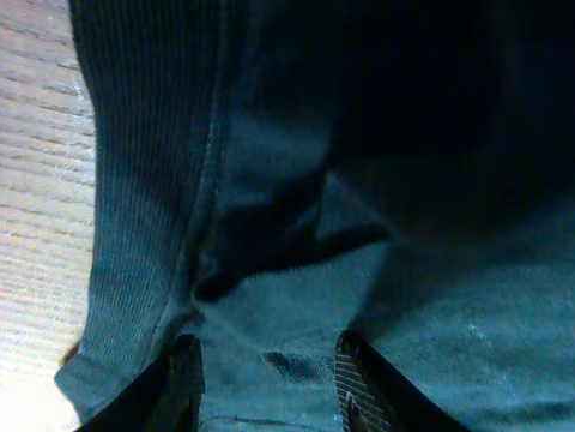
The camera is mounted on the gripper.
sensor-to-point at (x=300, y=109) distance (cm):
6.5
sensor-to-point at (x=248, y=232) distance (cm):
8.5
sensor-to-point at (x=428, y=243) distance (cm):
8.3
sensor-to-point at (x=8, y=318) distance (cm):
10.8
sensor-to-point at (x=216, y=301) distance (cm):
9.6
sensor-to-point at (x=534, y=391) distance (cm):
12.3
